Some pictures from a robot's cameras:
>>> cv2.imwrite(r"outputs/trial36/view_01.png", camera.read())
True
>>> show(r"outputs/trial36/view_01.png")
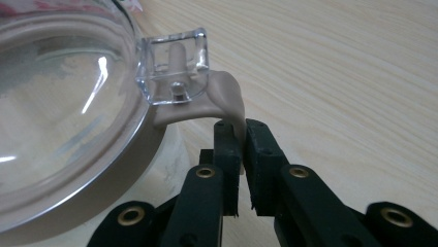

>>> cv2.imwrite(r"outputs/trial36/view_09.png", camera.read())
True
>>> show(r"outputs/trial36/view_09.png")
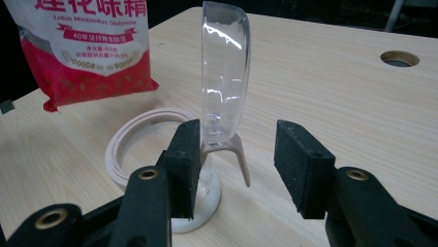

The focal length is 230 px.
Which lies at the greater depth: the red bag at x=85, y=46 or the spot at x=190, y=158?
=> The red bag at x=85, y=46.
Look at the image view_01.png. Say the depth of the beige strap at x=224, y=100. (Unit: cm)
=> Roughly 8.4 cm.
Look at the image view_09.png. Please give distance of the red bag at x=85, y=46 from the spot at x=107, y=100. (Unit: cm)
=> Roughly 16.2 cm.
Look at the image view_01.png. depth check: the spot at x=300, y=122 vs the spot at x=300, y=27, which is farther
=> The spot at x=300, y=27.
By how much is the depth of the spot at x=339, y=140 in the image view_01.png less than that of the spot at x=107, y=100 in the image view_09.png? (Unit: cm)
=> 23.7 cm.
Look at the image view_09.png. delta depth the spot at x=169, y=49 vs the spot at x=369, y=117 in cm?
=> Roughly 22.5 cm.
